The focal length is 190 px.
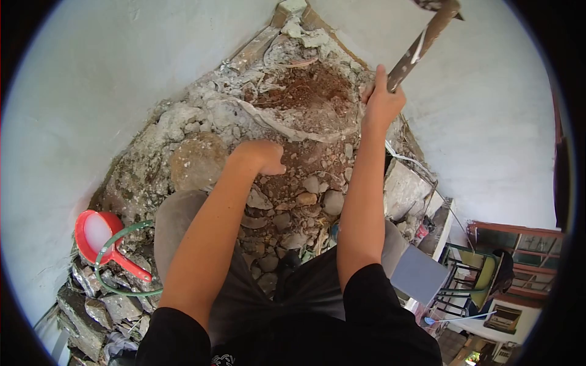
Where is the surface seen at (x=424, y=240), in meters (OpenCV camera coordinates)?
(0.829, 0.323, 0.825)

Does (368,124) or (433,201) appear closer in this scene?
(368,124)

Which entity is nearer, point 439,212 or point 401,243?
point 401,243

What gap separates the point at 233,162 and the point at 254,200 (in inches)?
13.91

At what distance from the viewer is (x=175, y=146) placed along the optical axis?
0.491 metres

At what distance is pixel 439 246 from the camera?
2.457ft

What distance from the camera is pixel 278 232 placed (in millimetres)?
656

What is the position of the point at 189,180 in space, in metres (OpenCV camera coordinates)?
(-0.255, -0.013, 0.471)

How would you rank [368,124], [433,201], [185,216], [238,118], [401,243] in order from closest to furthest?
[185,216] → [368,124] → [401,243] → [238,118] → [433,201]

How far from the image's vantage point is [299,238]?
2.214 feet

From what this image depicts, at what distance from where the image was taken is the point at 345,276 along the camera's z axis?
0.294 metres

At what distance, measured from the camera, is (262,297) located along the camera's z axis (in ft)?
1.103

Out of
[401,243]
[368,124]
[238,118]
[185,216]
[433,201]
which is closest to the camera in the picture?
[185,216]

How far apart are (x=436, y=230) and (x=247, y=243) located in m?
1.049

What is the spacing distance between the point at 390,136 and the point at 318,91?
0.331m

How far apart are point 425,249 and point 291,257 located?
2.594ft

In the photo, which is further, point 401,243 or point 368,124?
point 401,243

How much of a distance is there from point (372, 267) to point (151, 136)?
670mm

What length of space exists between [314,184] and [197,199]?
0.454m

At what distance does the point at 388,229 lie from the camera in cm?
34.3

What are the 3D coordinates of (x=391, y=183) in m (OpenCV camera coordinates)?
(0.451, -0.007, 0.686)

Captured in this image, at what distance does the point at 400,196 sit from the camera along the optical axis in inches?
28.83

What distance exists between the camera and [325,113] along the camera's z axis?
1.961 ft
